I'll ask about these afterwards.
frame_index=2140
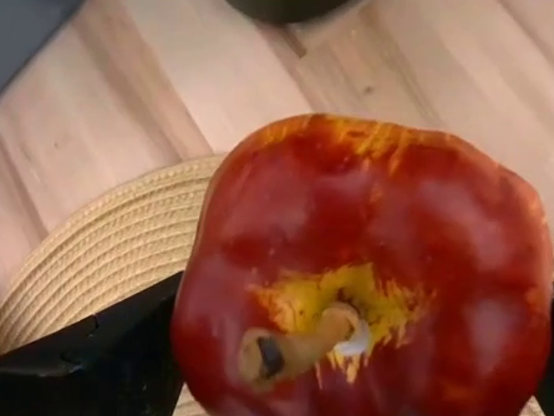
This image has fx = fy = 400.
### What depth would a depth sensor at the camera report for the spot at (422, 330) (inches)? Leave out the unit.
2.4

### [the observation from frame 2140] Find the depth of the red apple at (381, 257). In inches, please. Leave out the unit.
2.4

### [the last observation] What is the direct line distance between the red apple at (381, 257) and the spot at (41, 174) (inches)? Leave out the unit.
7.1

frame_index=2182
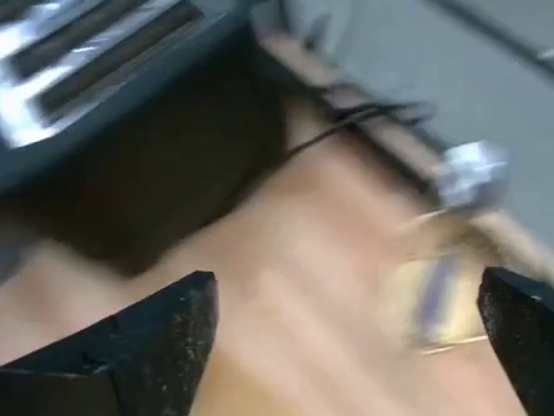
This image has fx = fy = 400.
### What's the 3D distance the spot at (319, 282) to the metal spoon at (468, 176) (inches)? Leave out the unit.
6.3

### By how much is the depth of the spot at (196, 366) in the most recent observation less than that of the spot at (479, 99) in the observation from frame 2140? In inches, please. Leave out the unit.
1.2

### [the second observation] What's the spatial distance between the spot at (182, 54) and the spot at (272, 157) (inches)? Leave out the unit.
5.5

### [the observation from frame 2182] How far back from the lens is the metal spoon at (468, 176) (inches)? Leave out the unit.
8.9

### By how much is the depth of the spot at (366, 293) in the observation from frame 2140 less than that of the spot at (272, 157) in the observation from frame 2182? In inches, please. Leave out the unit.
11.8

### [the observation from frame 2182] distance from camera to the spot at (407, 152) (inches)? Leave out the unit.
14.3

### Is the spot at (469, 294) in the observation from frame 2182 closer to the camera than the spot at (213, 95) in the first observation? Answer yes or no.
No

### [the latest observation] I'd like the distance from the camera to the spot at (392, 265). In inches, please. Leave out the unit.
13.3

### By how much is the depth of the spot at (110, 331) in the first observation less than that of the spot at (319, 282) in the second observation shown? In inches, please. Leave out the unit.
10.6

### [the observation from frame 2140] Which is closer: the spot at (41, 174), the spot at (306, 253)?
spot at (306, 253)

